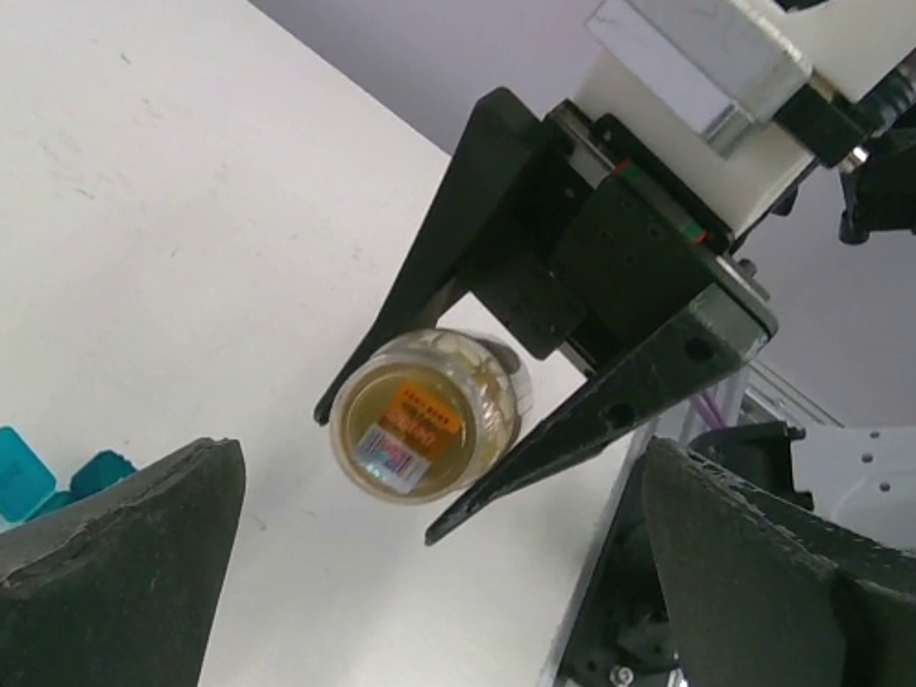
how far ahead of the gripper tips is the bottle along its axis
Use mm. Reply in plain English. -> Moving straight along its axis, the tool tip reaches the level of the bottle after 28 mm.
